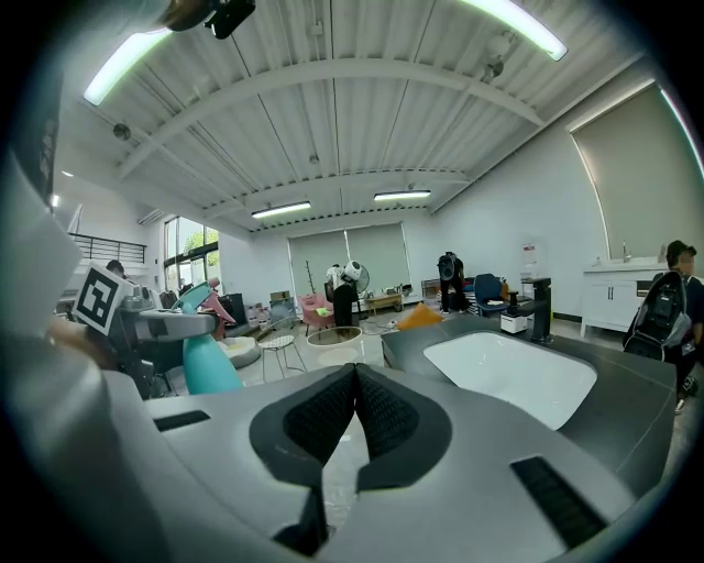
**Question:** What depth would a depth sensor at the camera report for the surface at [429, 208]?
**Answer:** Approximately 4.77 m.

**Question:** How far does the surface at [378, 251] lie from the point of view of this shot?
**Answer:** The surface at [378, 251] sits about 4.95 m away.

**Question:** Is the surface at [428, 169] at a shallower depth than the surface at [223, 216]? Reply YES or NO.
**Answer:** YES.

**Question:** What's the length of the vector from the surface at [426, 318] to the surface at [425, 302]?
**Answer:** Around 2.54 m, point to point.

**Question:** Compute the norm of the vector from the surface at [290, 264] to the surface at [378, 251].
**Answer:** Approximately 2.70 m.

**Question:** Estimate the real-world distance between the surface at [223, 216] and the surface at [429, 208].
**Answer:** Straight line: 5.80 m.

**Question:** i need the depth for the surface at [426, 318]
**Answer:** Around 2.05 m.

